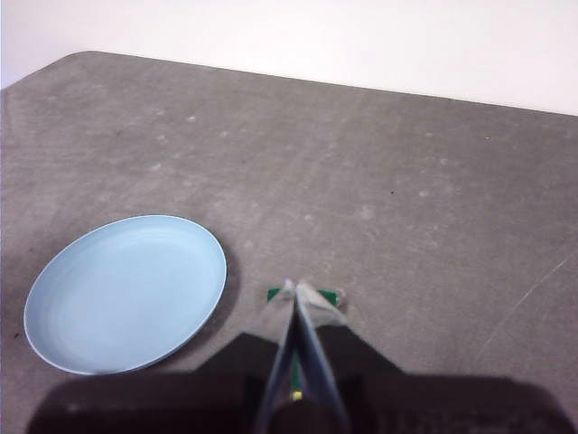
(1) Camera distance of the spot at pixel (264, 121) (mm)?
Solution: Around 706 mm
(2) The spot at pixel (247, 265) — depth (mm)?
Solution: Around 471 mm
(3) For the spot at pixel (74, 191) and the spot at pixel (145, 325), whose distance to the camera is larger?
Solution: The spot at pixel (74, 191)
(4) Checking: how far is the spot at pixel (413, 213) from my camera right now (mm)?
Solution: Around 522 mm
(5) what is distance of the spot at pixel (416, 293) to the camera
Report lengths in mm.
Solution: Around 433 mm
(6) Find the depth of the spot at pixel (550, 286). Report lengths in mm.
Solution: Around 433 mm
